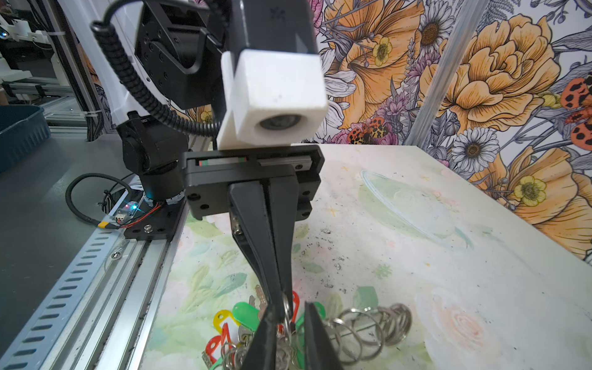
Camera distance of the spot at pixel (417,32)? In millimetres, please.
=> 634 mm.
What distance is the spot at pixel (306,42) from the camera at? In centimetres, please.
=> 7.8 cm.
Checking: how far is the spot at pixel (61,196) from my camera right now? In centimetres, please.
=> 36.9 cm.
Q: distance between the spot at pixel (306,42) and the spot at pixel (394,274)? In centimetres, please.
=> 33.4 cm.
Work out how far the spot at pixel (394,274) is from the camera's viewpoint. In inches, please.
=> 12.6 in.
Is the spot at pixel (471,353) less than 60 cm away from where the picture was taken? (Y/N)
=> Y.
